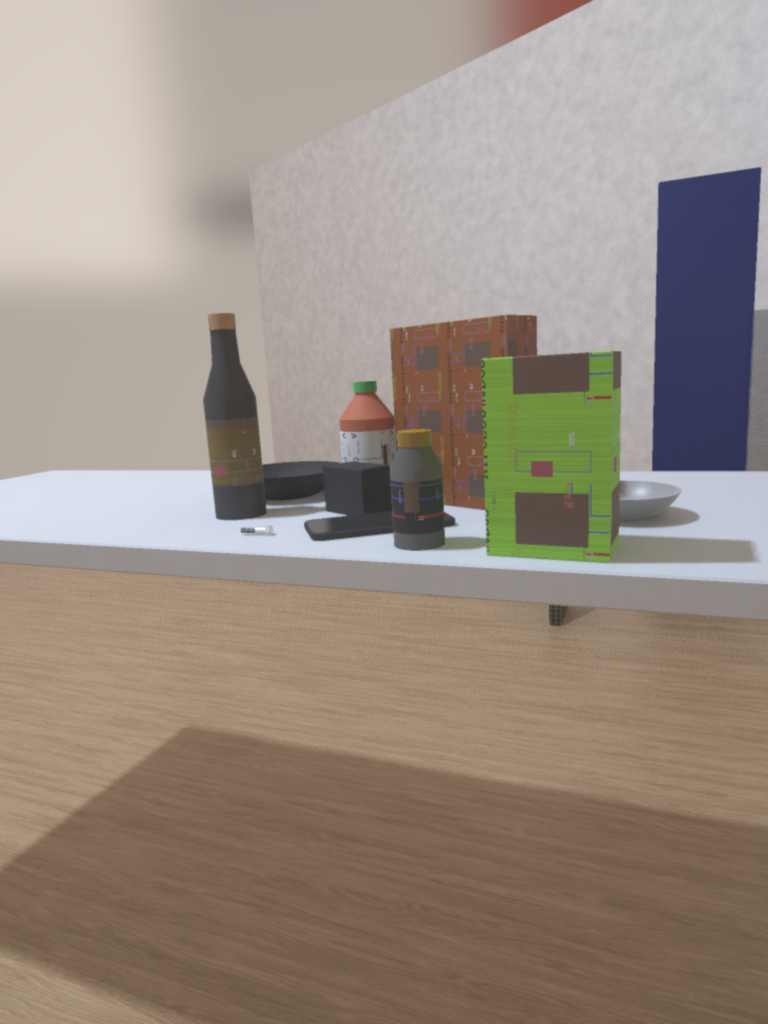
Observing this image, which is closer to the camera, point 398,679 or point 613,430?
point 613,430

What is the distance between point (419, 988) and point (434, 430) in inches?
31.23

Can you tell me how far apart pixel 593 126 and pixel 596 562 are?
11.220 ft

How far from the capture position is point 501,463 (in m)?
0.55

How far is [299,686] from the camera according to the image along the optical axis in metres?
1.93

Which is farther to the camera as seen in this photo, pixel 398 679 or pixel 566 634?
pixel 566 634

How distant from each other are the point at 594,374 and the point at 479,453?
0.25 m

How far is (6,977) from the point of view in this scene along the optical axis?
102.4 centimetres

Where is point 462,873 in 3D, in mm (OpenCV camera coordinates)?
(137, 629, 1181)

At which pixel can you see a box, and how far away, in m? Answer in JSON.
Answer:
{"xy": [357, 488], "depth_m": 0.749}

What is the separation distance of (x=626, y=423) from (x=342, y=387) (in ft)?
7.50

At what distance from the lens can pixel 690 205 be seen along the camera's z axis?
2.16 m

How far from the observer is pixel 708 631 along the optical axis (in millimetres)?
2154

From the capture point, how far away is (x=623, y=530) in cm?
63.2

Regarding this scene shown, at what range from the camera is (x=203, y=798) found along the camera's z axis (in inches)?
56.60

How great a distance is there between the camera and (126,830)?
134.8 centimetres

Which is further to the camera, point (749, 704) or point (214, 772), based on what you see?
point (749, 704)

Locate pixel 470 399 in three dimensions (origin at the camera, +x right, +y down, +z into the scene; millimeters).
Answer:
(95, -123, 743)
